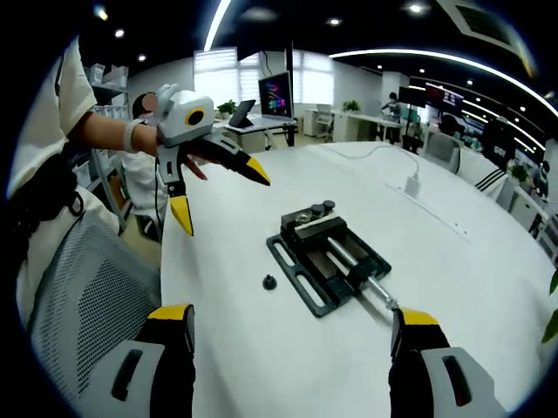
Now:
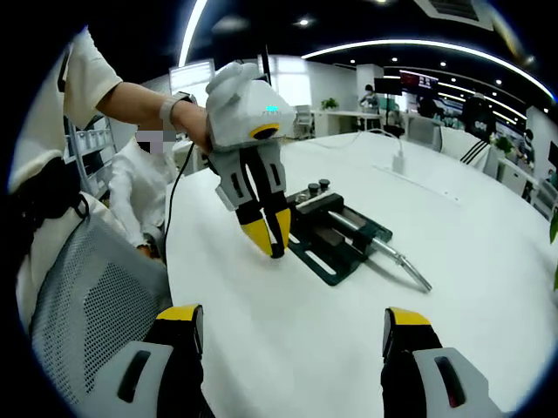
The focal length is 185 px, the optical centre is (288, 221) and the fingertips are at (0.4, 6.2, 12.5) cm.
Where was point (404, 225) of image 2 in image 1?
[405, 255]
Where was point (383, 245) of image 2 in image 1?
[377, 286]
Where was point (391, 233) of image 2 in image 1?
[389, 268]
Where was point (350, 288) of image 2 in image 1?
[336, 322]
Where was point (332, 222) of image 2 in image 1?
[330, 249]
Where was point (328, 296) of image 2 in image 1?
[314, 326]
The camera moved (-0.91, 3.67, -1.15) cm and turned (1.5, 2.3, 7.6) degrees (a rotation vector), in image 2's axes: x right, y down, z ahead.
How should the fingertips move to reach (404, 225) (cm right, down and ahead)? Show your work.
Same point in image 1: (405, 255)
Lens distortion: too large to triangulate
Estimated depth ≈ 27.5 cm
Right of the camera ≈ 19.9 cm
Down from the camera ≈ 0.6 cm
Offset = (right, down, depth) - fingertips = (19.9, 0.6, 27.5) - (0.4, 6.2, 12.5) = (19.5, -5.6, 15.0) cm
Between the fingers? no
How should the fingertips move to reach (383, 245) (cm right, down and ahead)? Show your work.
Same point in image 1: (377, 286)
Lens distortion: too large to triangulate
Estimated depth ≈ 19.5 cm
Right of the camera ≈ 11.0 cm
Down from the camera ≈ 2.8 cm
Offset = (right, down, depth) - fingertips = (11.0, 2.8, 19.5) - (0.4, 6.2, 12.5) = (10.6, -3.4, 7.0) cm
Between the fingers? no
